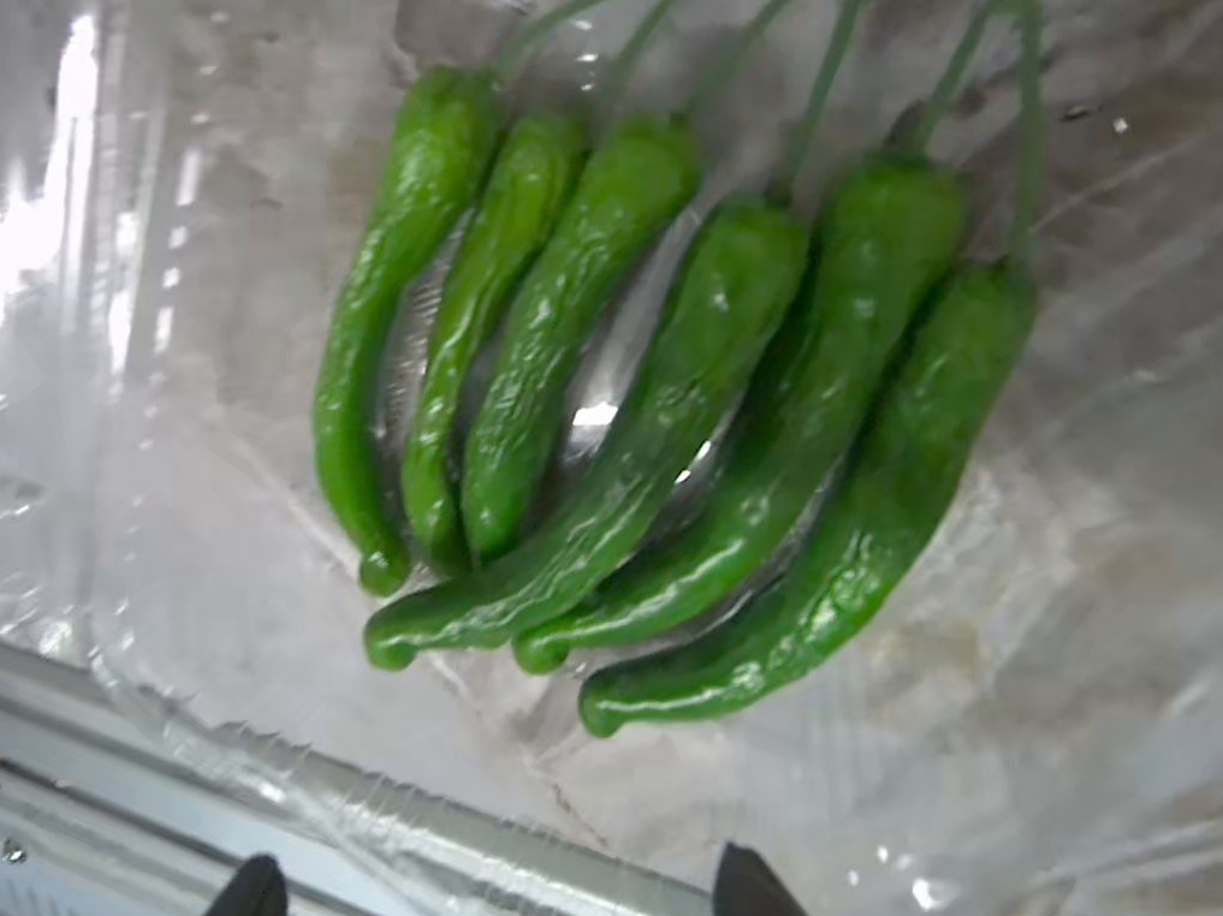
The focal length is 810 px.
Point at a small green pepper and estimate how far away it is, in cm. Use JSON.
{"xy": [738, 278], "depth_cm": 11.5}
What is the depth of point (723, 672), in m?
0.142
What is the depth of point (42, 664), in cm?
25.6
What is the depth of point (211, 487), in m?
0.199
